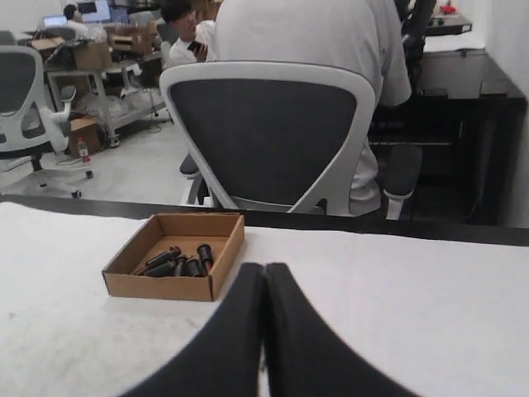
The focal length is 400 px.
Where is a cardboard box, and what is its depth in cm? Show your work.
Position in the image: (92, 55)
Endpoints: (92, 42), (92, 70)
Apparent span = 70 − 42 = 28 px
Real span ≈ 21.6 cm
Depth = focal length × real span ÷ apparent span = 400 × 21.6 ÷ 28 = 308.6 cm
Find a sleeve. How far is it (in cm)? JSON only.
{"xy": [395, 87], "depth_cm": 106.5}
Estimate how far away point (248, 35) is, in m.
0.973
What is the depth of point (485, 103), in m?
1.226
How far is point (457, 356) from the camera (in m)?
0.400
